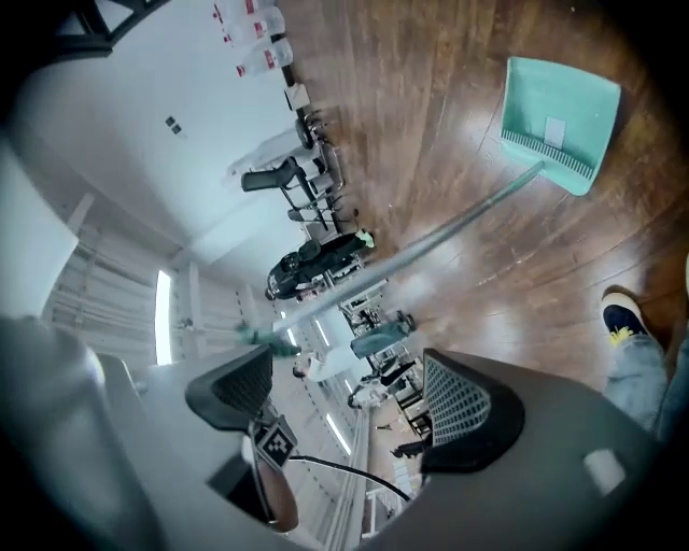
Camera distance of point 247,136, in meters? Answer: 1.360 m.
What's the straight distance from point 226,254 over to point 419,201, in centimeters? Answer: Approximately 322.2 cm.
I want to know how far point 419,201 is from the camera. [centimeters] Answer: Somewhere near 72.0 cm.
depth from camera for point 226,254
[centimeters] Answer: Approximately 261.7 cm.
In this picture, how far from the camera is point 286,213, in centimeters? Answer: Close to 241.0 cm.
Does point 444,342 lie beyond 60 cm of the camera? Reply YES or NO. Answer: YES.
